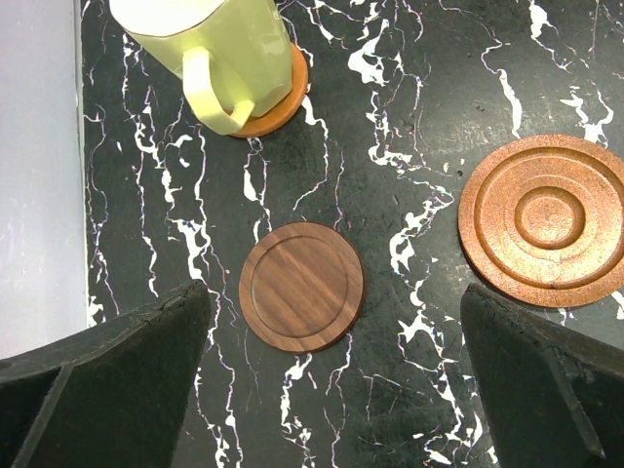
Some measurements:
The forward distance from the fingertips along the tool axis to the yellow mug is 0.148 m.
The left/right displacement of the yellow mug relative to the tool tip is 0.065 m to the left.
